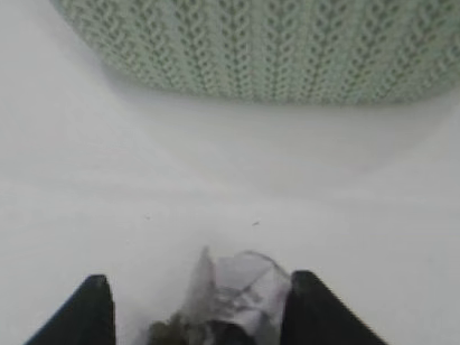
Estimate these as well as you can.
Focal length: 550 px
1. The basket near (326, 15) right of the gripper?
Yes
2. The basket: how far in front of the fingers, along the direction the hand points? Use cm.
Something like 2.0 cm.
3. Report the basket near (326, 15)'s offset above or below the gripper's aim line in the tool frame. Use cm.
You'd move 5.5 cm up.
